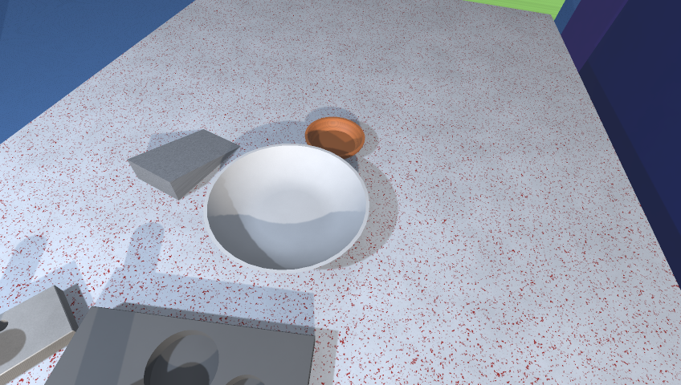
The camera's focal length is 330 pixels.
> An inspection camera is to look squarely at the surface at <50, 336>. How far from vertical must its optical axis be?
0 degrees
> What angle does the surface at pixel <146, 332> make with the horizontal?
0 degrees
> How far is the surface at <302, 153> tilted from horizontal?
53 degrees
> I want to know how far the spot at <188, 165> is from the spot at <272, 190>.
8.5 cm
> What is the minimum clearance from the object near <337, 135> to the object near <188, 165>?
7.4 cm
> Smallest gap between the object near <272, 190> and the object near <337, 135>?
1.0 cm
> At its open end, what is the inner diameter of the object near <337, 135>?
6.2 cm
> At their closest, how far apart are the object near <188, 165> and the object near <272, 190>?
3.2 cm
